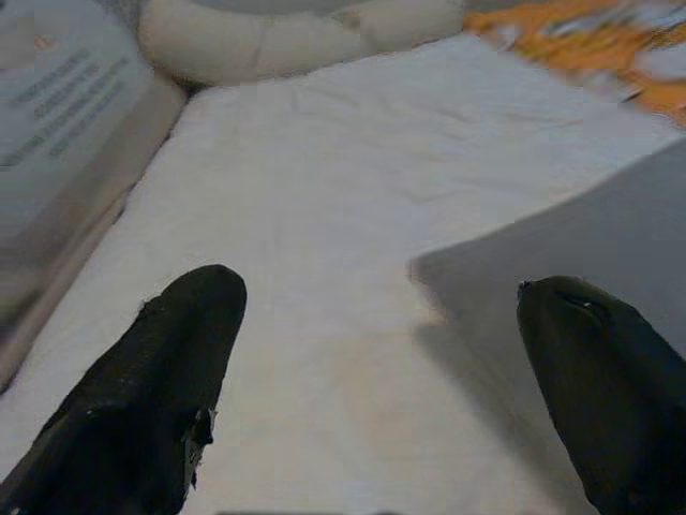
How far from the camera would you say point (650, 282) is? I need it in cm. It's about 20.5cm away.
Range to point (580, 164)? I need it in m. The camera is 0.519m from point (580, 164).
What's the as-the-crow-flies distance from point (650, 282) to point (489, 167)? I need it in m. approx 0.367m
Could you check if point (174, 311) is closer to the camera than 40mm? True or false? False.
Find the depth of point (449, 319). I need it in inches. Roughly 10.6in from the viewpoint.
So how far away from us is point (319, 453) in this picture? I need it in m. It's about 0.291m away.
